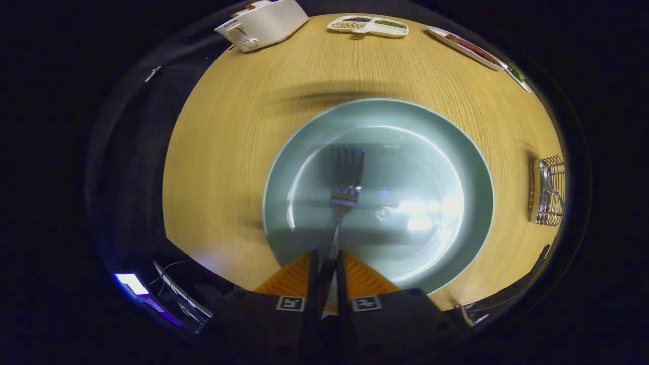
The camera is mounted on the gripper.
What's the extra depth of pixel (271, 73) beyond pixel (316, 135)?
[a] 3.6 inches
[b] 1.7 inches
[b] 1.7 inches
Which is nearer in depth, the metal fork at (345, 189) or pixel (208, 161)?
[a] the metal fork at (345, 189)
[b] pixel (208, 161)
[a] the metal fork at (345, 189)
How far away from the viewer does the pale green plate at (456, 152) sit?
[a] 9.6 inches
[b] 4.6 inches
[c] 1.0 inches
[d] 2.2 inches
[b] 4.6 inches
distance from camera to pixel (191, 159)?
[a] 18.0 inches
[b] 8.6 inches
[b] 8.6 inches
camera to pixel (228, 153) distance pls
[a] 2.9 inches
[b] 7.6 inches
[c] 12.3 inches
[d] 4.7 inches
[b] 7.6 inches
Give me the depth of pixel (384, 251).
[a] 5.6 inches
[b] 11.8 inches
[a] 5.6 inches
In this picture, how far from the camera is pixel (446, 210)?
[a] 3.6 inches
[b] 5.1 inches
[b] 5.1 inches
